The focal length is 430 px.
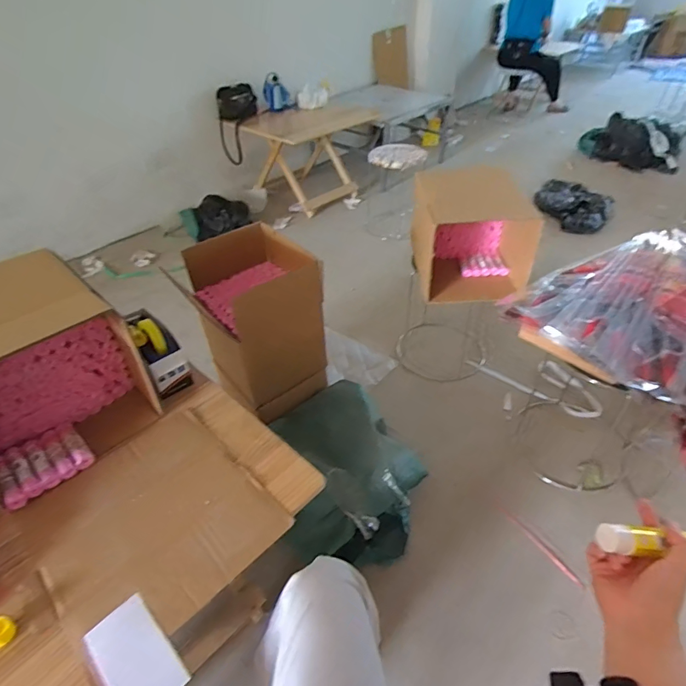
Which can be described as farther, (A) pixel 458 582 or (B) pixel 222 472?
(A) pixel 458 582

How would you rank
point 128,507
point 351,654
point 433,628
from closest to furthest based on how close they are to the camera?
point 351,654 < point 128,507 < point 433,628

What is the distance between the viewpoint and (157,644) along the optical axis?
612 millimetres

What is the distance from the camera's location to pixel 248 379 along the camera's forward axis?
1173 mm

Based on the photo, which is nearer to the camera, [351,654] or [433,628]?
[351,654]

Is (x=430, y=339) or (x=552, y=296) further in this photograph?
(x=430, y=339)

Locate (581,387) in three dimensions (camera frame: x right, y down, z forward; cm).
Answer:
(83.5, 15.6, 150.7)

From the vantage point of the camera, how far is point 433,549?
1.19 m

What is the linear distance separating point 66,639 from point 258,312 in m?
0.70

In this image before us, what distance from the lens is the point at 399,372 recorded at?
1668 millimetres

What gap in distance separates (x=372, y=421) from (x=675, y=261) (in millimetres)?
895

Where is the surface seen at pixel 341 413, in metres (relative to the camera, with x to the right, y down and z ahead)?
(-0.006, 0.212, 1.288)

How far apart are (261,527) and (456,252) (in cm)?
110.7

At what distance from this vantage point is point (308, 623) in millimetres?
604

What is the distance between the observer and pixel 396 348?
6.000 feet

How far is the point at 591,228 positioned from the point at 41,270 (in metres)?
2.63

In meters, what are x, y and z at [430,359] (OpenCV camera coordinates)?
(0.336, 0.062, 1.659)

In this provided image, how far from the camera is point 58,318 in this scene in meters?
0.90

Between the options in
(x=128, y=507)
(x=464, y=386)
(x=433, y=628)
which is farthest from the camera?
(x=464, y=386)

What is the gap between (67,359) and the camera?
88.1 centimetres

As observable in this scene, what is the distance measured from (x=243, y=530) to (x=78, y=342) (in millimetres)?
525

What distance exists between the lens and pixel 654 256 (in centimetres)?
111.1

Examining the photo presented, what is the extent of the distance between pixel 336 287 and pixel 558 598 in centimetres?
163.1
